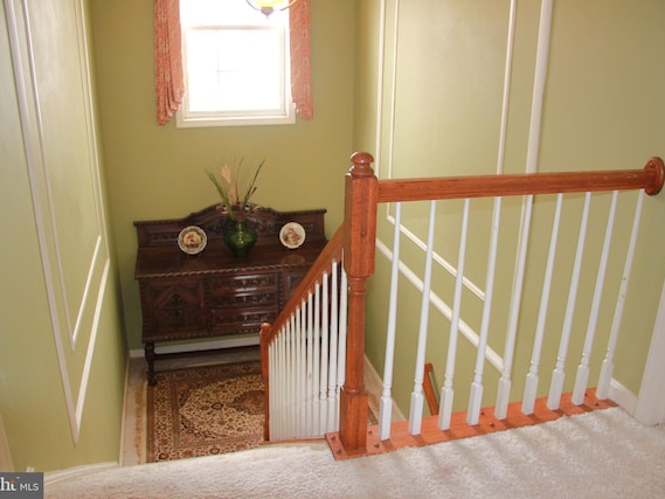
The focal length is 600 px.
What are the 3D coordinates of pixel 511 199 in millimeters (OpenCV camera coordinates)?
(817, -230, 2752)

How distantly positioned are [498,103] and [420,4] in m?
1.17

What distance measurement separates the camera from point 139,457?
4083 millimetres

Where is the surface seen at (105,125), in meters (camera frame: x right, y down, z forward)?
(-1.77, -0.97, 4.73)

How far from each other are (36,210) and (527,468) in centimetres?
178

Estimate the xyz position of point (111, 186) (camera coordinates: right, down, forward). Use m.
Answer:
(-1.78, -0.51, 4.87)

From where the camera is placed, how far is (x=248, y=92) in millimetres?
5099

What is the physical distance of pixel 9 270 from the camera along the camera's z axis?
167 centimetres

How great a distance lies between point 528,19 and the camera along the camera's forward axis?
2.56 m

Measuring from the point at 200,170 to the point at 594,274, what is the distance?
355cm

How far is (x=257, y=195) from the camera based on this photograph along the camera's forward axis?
523 centimetres

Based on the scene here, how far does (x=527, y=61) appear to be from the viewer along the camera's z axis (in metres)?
2.60

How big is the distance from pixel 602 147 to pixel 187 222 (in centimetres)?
364

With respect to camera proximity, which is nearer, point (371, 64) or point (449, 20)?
point (449, 20)

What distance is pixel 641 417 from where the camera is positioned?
6.54 ft

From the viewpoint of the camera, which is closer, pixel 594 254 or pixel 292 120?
pixel 594 254

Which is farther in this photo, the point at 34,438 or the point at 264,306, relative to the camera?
the point at 264,306

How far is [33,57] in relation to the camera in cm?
222

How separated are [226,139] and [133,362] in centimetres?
210

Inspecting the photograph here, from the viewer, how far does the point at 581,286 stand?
232 centimetres

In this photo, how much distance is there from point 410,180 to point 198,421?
3400 millimetres

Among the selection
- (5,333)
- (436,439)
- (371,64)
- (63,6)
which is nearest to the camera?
(5,333)

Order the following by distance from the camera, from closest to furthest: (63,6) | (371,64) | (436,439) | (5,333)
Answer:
(5,333) < (436,439) < (63,6) < (371,64)
